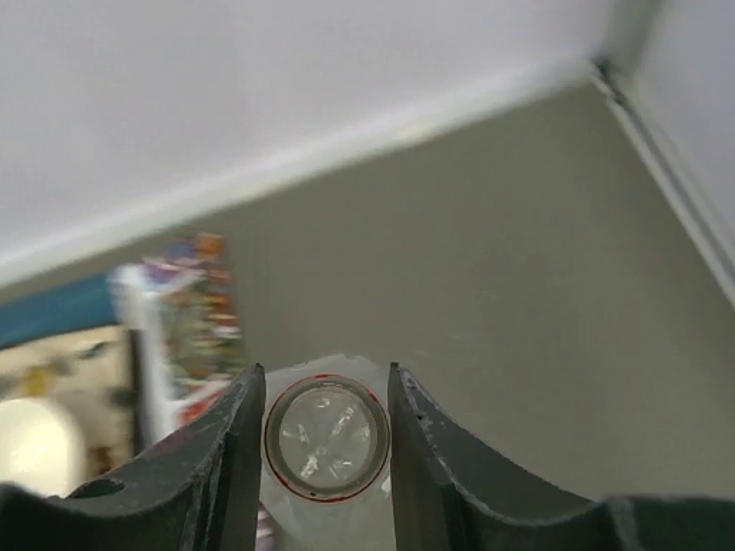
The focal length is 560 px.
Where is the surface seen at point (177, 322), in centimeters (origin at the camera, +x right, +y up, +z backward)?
(-17.9, -4.5, -51.8)

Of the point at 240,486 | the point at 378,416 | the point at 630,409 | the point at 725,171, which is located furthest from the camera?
the point at 725,171

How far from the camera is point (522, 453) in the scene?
1.437ft

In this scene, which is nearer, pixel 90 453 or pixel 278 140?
pixel 90 453

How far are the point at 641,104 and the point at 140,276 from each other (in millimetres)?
521

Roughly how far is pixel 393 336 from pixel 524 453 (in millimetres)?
143

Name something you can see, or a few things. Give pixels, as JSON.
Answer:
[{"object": "slim clear bottle", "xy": [326, 439]}]

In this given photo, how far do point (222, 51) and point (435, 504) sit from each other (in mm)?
458

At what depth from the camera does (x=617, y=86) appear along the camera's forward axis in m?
0.57

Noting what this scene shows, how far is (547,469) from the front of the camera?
43.1cm

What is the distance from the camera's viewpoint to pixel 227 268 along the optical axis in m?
0.54

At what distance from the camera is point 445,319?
49.2 centimetres

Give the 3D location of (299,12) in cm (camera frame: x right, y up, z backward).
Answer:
(-5.4, 20.9, -45.0)

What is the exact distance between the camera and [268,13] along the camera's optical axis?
443 millimetres

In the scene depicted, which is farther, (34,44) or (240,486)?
(34,44)

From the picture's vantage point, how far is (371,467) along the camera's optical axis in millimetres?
149

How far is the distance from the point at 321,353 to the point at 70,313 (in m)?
0.26

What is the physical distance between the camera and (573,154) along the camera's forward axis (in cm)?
54.3
